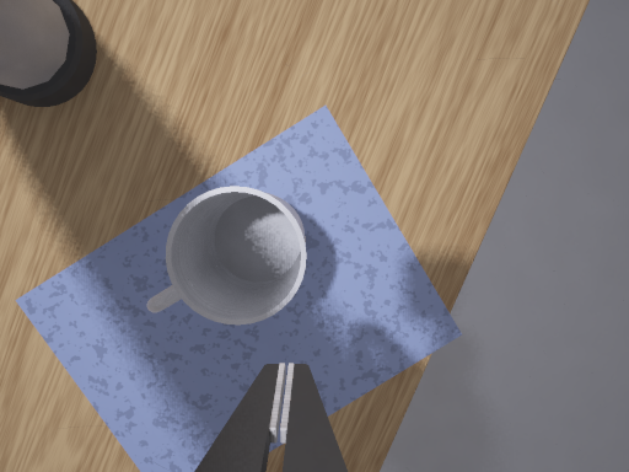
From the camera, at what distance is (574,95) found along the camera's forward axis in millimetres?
1213

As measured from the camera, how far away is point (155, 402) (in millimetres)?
301

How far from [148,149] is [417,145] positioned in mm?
218

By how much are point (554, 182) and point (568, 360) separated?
654 mm

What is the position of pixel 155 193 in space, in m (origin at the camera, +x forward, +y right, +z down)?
(0.286, -0.129, -0.034)

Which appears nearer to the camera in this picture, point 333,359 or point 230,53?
point 230,53

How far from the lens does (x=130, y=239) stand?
288 millimetres

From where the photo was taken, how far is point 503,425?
1.31 meters

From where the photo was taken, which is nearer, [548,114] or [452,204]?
[452,204]

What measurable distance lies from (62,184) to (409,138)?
0.28 m

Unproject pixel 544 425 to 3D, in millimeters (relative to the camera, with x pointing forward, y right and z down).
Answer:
(1319, 859, 708)

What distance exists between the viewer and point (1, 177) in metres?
0.28

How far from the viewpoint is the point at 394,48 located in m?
0.28

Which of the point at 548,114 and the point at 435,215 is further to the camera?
the point at 548,114

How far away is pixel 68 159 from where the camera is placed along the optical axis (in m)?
0.28

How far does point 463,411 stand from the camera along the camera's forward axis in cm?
130.3

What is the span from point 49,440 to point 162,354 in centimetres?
12.4

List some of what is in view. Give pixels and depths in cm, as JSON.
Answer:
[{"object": "mug", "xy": [234, 256], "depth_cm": 28.8}]
